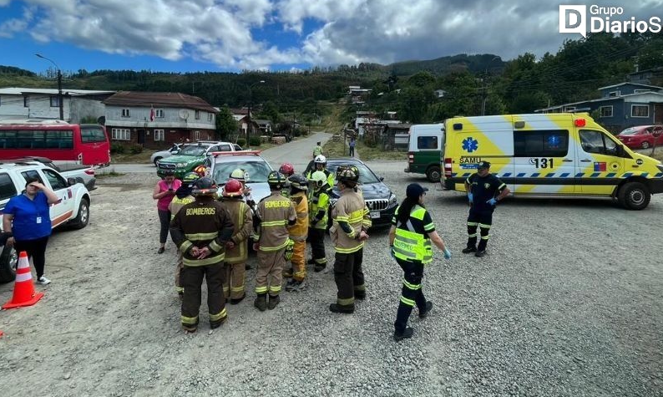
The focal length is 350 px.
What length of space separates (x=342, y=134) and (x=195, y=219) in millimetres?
57813

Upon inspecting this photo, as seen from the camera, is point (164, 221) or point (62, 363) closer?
point (62, 363)

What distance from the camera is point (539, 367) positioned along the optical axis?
3.40 m

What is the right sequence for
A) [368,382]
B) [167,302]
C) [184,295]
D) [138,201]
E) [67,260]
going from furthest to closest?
[138,201]
[67,260]
[167,302]
[184,295]
[368,382]

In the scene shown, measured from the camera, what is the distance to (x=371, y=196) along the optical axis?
750 centimetres

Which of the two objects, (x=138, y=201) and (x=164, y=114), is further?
(x=164, y=114)

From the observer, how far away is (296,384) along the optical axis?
3.18 metres

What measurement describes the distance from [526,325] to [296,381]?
8.94 feet

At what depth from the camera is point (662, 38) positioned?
6479cm

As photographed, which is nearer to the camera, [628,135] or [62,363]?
[62,363]

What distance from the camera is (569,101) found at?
161 ft

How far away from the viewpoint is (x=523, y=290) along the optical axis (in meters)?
5.06

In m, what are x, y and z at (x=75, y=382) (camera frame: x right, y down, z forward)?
(-2.34, 1.68, 3.25)

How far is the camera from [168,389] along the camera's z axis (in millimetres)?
3119

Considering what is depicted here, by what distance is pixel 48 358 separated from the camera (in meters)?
3.63

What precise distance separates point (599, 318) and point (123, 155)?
41.1 metres

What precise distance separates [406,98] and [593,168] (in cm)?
4642

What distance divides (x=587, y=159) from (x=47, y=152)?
2506 centimetres

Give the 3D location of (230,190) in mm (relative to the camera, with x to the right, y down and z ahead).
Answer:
(-1270, -107, 4412)

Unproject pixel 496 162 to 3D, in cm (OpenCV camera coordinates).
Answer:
(487, -107, 1049)

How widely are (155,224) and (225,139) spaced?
43.6m

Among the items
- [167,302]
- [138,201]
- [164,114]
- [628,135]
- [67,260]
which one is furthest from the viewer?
[164,114]

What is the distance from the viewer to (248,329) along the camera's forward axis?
162 inches
